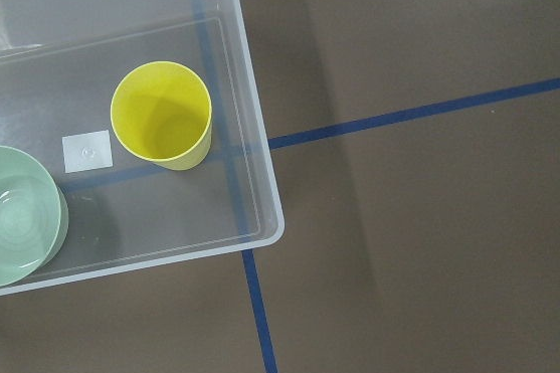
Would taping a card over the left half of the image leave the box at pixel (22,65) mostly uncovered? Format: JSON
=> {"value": "no"}
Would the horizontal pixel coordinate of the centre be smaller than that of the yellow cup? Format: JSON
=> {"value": "no"}
